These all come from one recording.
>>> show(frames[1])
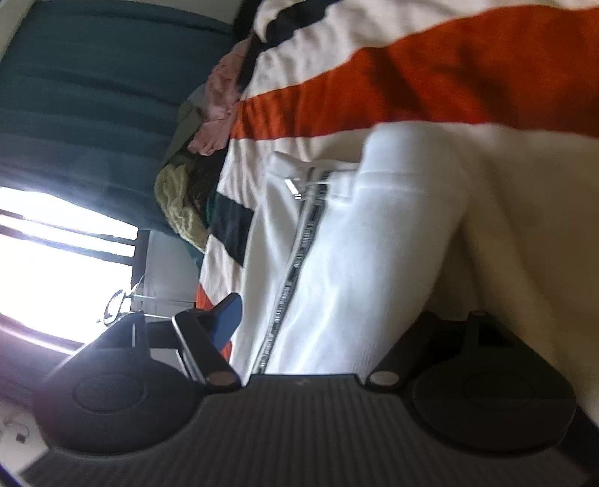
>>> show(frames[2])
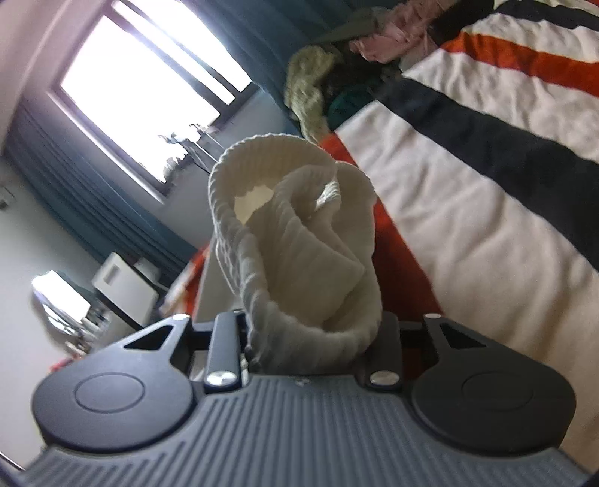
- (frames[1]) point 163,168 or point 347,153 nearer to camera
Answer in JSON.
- {"result": "point 347,153"}
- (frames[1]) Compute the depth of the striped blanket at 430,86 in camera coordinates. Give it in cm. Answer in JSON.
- {"result_cm": 14.8}
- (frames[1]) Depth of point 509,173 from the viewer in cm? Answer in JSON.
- {"result_cm": 10.4}
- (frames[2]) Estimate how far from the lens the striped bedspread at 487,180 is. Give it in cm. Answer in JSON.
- {"result_cm": 24.1}
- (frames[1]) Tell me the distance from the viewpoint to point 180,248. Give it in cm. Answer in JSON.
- {"result_cm": 160.3}
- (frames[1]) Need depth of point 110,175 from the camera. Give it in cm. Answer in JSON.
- {"result_cm": 129.0}
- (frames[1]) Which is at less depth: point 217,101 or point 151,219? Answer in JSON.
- {"result": "point 217,101"}
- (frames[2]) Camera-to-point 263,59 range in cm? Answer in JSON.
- {"result_cm": 132.7}
